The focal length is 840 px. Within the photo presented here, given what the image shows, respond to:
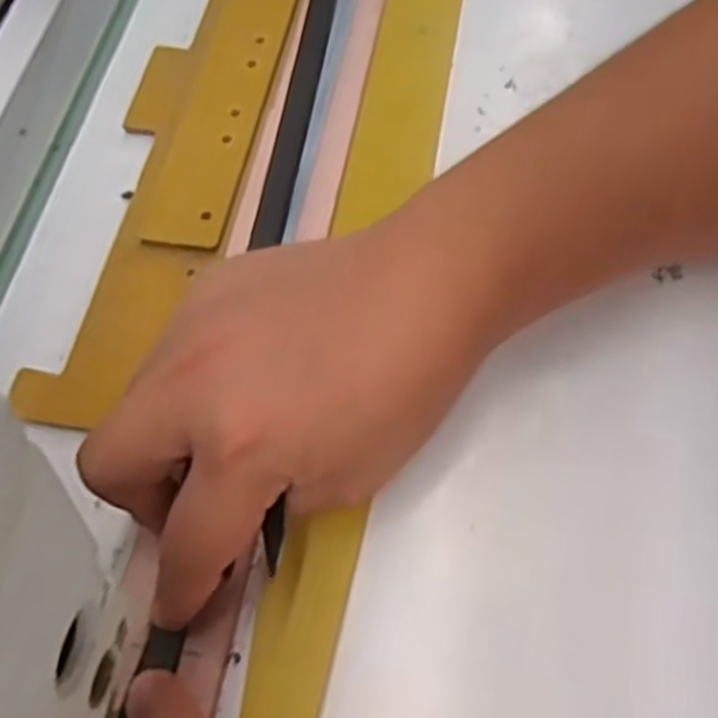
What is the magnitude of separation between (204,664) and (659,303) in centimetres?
20.4

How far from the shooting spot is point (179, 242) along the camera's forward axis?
358 mm

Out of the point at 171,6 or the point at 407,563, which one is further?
the point at 171,6

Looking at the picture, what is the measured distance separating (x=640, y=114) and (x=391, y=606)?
7.36 inches

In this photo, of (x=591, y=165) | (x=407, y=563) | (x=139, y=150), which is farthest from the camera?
(x=139, y=150)

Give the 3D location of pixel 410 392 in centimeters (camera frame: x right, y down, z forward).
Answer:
(1.6, 0.8, 25.6)

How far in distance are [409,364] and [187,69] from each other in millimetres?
222

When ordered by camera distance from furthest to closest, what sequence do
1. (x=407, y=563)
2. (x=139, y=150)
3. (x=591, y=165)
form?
(x=139, y=150) > (x=407, y=563) > (x=591, y=165)

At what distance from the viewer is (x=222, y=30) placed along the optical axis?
1.322 ft

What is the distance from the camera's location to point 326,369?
0.824 ft

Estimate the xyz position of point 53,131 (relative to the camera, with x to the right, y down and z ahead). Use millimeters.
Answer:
(-142, -107, 386)

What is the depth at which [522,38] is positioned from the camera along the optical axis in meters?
0.383

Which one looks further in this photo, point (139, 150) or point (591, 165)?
point (139, 150)

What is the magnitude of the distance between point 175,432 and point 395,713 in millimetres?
116

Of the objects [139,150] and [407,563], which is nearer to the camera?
[407,563]

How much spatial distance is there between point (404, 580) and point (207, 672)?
0.070m

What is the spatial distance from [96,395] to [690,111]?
24.5 centimetres

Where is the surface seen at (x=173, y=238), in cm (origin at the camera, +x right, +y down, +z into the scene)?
(-7.9, -5.3, 35.9)

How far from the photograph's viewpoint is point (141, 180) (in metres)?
0.372

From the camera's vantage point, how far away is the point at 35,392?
1.131 feet

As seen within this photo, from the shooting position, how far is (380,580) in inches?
12.04

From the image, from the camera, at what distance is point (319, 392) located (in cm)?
25.0

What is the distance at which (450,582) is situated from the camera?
1.001 feet
